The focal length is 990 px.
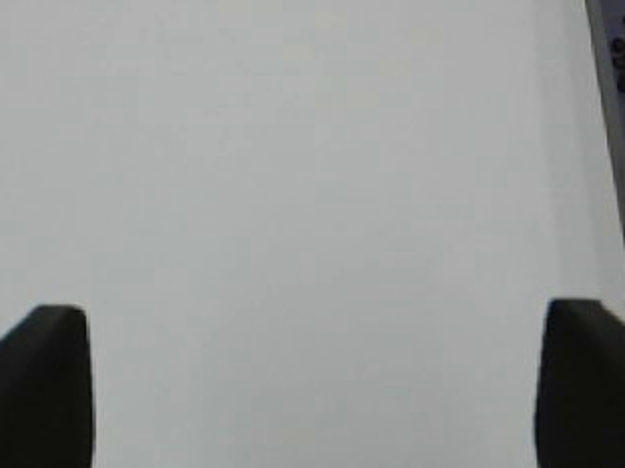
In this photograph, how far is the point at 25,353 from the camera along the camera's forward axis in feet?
0.339

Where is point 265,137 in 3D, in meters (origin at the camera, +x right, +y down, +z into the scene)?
(-0.023, -0.047, 0.475)

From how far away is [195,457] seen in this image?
38.5cm

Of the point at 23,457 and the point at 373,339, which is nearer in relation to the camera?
the point at 23,457

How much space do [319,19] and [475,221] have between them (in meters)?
0.148

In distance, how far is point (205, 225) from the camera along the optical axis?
0.445m

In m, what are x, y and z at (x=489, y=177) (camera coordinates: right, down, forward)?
(0.083, -0.027, 0.465)

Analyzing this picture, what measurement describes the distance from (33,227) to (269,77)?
139 mm

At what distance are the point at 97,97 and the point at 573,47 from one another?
0.249 metres

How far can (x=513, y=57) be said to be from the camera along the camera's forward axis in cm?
51.1

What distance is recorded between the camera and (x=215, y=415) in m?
0.394

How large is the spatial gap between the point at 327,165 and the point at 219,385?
0.120 m

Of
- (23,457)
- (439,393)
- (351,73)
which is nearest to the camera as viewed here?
(23,457)

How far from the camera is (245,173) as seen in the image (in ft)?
1.515

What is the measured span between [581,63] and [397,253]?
15.8 centimetres

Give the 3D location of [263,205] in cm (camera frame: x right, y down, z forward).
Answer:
(-2.2, -1.3, 45.2)

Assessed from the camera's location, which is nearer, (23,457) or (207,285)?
(23,457)

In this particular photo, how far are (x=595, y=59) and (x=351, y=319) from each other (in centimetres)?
20.2

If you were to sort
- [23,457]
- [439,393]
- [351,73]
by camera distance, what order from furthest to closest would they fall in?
[351,73], [439,393], [23,457]

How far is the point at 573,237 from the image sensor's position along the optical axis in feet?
1.469

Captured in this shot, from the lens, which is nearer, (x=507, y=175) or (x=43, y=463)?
(x=43, y=463)

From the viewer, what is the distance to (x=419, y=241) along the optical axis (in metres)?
0.444

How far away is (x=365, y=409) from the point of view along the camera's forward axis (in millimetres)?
397
